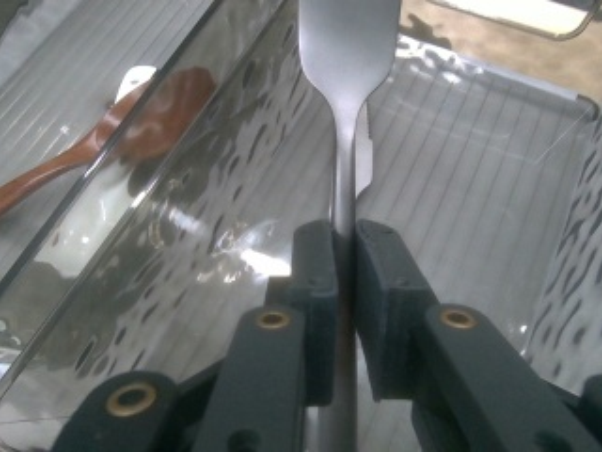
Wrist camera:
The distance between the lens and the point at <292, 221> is 20.9 centimetres.
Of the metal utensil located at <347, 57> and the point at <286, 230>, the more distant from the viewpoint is the point at <286, 230>.
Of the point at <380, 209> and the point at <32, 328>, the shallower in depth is the point at <32, 328>.
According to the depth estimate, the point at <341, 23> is 11.5 centimetres from the camera.
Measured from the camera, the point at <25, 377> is 11.3 centimetres away.
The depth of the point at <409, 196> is 21.2 centimetres.
